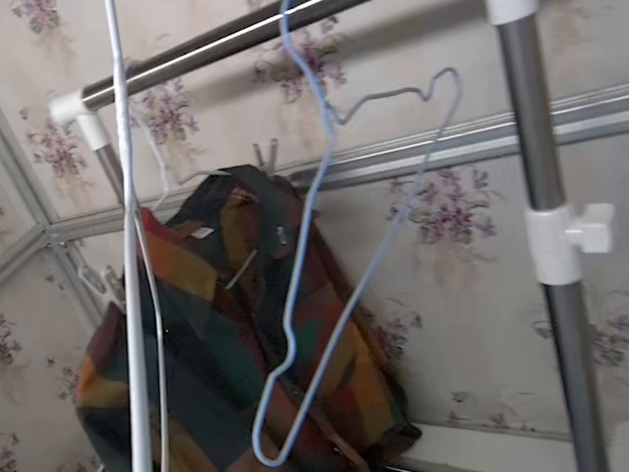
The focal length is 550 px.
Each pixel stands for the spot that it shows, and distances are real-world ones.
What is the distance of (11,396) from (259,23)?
761mm

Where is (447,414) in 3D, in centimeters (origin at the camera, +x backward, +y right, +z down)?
(-85.8, 17.2, 23.7)

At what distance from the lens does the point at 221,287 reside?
0.550 meters

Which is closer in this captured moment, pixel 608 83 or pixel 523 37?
pixel 523 37

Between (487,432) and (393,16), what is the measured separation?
0.507 meters

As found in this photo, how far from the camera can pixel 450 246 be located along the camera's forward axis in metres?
0.745

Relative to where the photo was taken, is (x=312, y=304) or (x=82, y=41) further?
(x=82, y=41)

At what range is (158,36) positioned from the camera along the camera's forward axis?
0.715m

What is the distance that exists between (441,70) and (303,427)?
0.380 metres

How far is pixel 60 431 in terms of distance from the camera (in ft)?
3.054

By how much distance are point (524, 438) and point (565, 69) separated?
421 mm

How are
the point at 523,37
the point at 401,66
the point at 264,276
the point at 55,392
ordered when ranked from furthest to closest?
the point at 55,392
the point at 401,66
the point at 264,276
the point at 523,37

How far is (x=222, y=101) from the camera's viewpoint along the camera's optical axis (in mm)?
736

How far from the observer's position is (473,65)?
64.9 cm

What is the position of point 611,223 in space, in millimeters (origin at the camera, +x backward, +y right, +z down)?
(-398, 164, -4)

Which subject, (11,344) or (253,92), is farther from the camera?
(11,344)

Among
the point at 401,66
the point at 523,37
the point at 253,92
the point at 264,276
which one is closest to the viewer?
the point at 523,37

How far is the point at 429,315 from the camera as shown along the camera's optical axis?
79.7 cm

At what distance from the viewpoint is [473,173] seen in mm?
701

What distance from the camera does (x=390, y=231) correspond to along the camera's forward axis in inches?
29.56

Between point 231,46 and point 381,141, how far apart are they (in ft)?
0.937

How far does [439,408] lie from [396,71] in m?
0.445

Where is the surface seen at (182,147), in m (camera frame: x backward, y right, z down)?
(-0.787, -0.190, -0.119)
